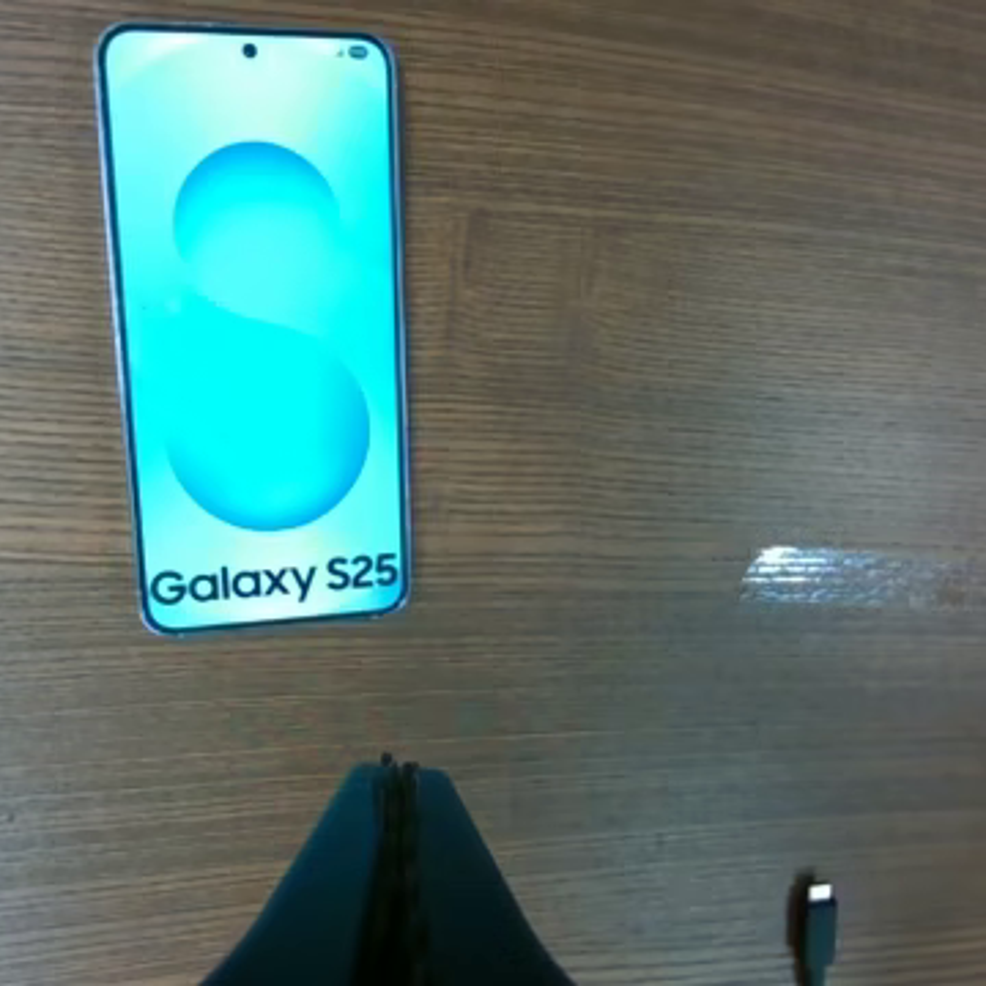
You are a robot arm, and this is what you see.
**Question:** tool tip to the phone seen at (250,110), distance please
Use cm. Return JSON.
**Answer:** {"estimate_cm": 17.5}

